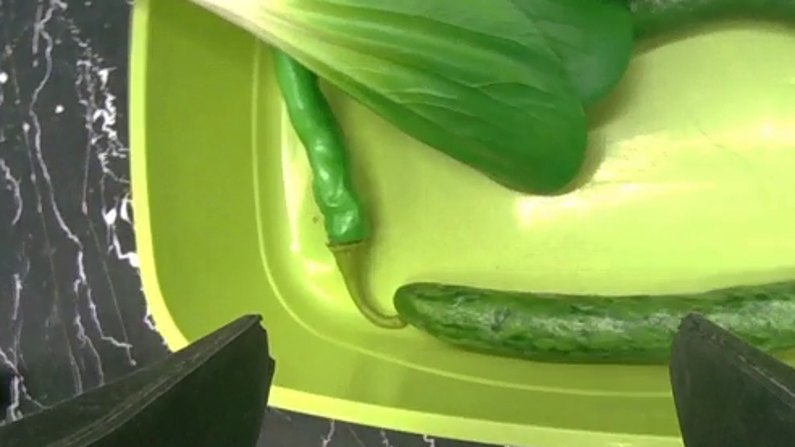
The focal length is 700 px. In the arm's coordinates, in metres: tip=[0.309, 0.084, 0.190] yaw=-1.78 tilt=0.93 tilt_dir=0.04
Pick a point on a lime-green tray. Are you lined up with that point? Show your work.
Lime-green tray: at (787, 168)
Going straight down, the gripper lands at: (589, 289)
Gap right in the picture ≈ 0.083 m
Gap up in the picture ≈ 0.051 m
Picture right, in the arm's axes = (cos(yaw), sin(yaw)) = (cos(-1.78), sin(-1.78)) = (-0.208, -0.978)
Picture up, in the arm's axes = (-sin(yaw), cos(yaw)) = (0.978, -0.208)
Move = gap right · picture right + gap up · picture up = 0.083 · (-0.208, -0.978) + 0.051 · (0.978, -0.208) = (0.033, -0.092) m
Target = tip + move = (0.309, 0.084) + (0.033, -0.092) = (0.342, -0.008) m
Distance to move = √(0.033² + (-0.092)²) = 0.098 m
Lined up (within 0.02 m)? 0.098 ≥ 0.02, so no
